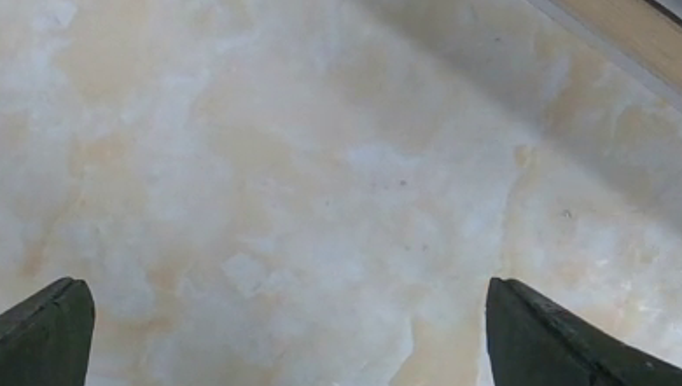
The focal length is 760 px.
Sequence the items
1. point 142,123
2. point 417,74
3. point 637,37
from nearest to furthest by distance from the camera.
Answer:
point 637,37
point 417,74
point 142,123

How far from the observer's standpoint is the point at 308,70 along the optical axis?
0.281 m

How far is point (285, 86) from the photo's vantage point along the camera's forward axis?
0.927 ft

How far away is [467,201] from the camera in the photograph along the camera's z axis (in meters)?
0.272

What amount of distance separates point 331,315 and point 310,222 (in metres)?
0.036

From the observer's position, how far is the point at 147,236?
0.972ft

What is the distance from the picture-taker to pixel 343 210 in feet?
0.921

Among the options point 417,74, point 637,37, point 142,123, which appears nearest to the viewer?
point 637,37

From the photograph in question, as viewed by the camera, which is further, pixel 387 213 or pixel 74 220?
pixel 74 220

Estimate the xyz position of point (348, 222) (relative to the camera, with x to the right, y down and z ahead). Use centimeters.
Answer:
(0.2, 1.1, 28.1)

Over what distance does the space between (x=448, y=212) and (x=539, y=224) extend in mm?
31

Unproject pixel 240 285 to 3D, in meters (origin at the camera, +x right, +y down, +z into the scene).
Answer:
(-0.039, 0.036, 0.290)

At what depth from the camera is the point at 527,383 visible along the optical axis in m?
0.123

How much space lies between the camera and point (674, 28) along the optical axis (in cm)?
25.1

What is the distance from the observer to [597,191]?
264 mm

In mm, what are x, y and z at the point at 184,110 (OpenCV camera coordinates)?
(-61, -32, 291)

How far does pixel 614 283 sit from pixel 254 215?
13.0 centimetres

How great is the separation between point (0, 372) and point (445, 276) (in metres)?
0.195

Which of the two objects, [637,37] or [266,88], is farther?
[266,88]

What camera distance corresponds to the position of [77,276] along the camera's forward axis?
0.302m

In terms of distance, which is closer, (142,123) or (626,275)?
(626,275)

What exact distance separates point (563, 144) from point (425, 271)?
0.065 metres

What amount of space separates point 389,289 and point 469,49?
0.297ft
